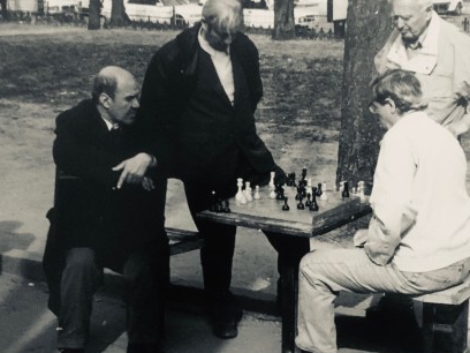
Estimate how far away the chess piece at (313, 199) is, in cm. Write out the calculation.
Edge pixels: (312, 187), (315, 211)
Physical size ≈ 9.7 cm
Apparent size = √((315 − 312)² + (211 − 187)²) = 24 px
Focal length ≈ 1100 px
Distance = focal length × physical size / apparent size = 1100 × 9.7 / 24 = 444.6 cm
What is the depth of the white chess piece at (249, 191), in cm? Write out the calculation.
Edge pixels: (248, 181), (248, 201)
Physical size ≈ 8.5 cm
Apparent size = 201 − 181 = 20 px
Distance = focal length × physical size / apparent size = 1100 × 8.5 / 20 = 467.5 cm
